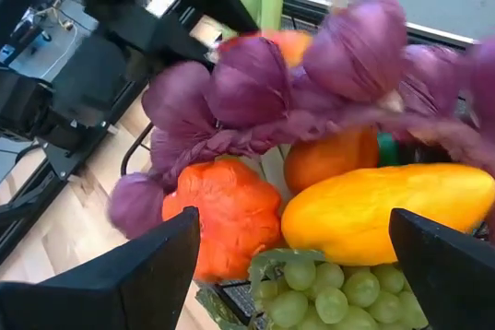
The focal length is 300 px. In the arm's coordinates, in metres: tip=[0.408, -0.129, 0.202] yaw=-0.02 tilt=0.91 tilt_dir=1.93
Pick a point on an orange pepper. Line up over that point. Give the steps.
Orange pepper: at (224, 217)
Spot straight below the gripper: (341, 249)
Error right in the image ≈ -0.056 m
Error up in the image ≈ 0.017 m
Image right, in the arm's axes = (cos(yaw), sin(yaw)) = (cos(-0.02), sin(-0.02)) = (1.000, -0.020)
Image up, in the arm's axes = (-sin(yaw), cos(yaw)) = (0.020, 1.000)
Move = error right × image right + error up × image up = -0.056 × (1.000, -0.020) + 0.017 × (0.020, 1.000) = (-0.056, 0.018) m
New position = tip + move = (0.408, -0.129) + (-0.056, 0.018) = (0.352, -0.111) m
Length of the move = √((-0.056)² + 0.018²) = 0.059 m
Lined up to begin with (within 0.02 m)? 0.059 ≥ 0.02, so no
